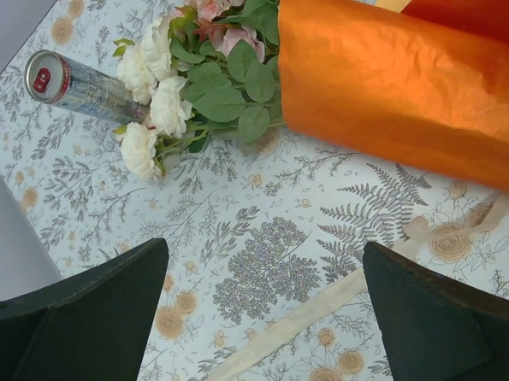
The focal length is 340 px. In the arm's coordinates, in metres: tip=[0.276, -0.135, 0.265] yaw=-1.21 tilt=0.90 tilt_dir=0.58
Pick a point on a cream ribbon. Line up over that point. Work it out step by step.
Cream ribbon: pixel (340, 292)
Where the gripper would land: (325, 222)
Error right in the image ≈ 0.019 m
Error up in the image ≈ -0.081 m
Image right, in the arm's axes = (cos(yaw), sin(yaw)) = (cos(-1.21), sin(-1.21)) = (0.353, -0.936)
Image up, in the arm's axes = (-sin(yaw), cos(yaw)) = (0.936, 0.353)
Move = error right × image right + error up × image up = 0.019 × (0.353, -0.936) + (-0.081) × (0.936, 0.353) = (-0.069, -0.046) m
New position = tip + move = (0.276, -0.135) + (-0.069, -0.046) = (0.207, -0.181) m
Length of the move = √((-0.069)² + (-0.046)²) = 0.083 m
Already lined up (within 0.02 m)? 0.083 ≥ 0.02, so no
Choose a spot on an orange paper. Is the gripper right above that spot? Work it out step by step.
Orange paper: pixel (413, 91)
Where the gripper would land: (325, 222)
Error right in the image ≈ 0.082 m
Error up in the image ≈ 0.109 m
Image right, in the arm's axes = (cos(yaw), sin(yaw)) = (cos(-1.21), sin(-1.21)) = (0.353, -0.936)
Image up, in the arm's axes = (-sin(yaw), cos(yaw)) = (0.936, 0.353)
Move = error right × image right + error up × image up = 0.082 × (0.353, -0.936) + 0.109 × (0.936, 0.353) = (0.131, -0.038) m
New position = tip + move = (0.276, -0.135) + (0.131, -0.038) = (0.407, -0.173) m
Length of the move = √(0.131² + (-0.038)²) = 0.136 m
Lined up (within 0.02 m)? 0.136 ≥ 0.02, so no
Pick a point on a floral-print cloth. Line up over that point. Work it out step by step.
Floral-print cloth: pixel (263, 230)
Where the gripper would land: (325, 222)
Error right in the image ≈ -0.076 m
Error up in the image ≈ -0.011 m
Image right, in the arm's axes = (cos(yaw), sin(yaw)) = (cos(-1.21), sin(-1.21)) = (0.353, -0.936)
Image up, in the arm's axes = (-sin(yaw), cos(yaw)) = (0.936, 0.353)
Move = error right × image right + error up × image up = -0.076 × (0.353, -0.936) + (-0.011) × (0.936, 0.353) = (-0.037, 0.067) m
New position = tip + move = (0.276, -0.135) + (-0.037, 0.067) = (0.239, -0.068) m
Length of the move = √((-0.037)² + 0.067²) = 0.077 m
Already lined up (within 0.02 m)? 0.077 ≥ 0.02, so no
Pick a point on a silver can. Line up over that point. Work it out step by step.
Silver can: pixel (60, 81)
Where the gripper would land: (325, 222)
Error right in the image ≈ -0.244 m
Error up in the image ≈ 0.142 m
Image right, in the arm's axes = (cos(yaw), sin(yaw)) = (cos(-1.21), sin(-1.21)) = (0.353, -0.936)
Image up, in the arm's axes = (-sin(yaw), cos(yaw)) = (0.936, 0.353)
Move = error right × image right + error up × image up = -0.244 × (0.353, -0.936) + 0.142 × (0.936, 0.353) = (0.047, 0.279) m
New position = tip + move = (0.276, -0.135) + (0.047, 0.279) = (0.323, 0.144) m
Length of the move = √(0.047² + 0.279²) = 0.283 m
Already lined up (within 0.02 m)? 0.283 ≥ 0.02, so no
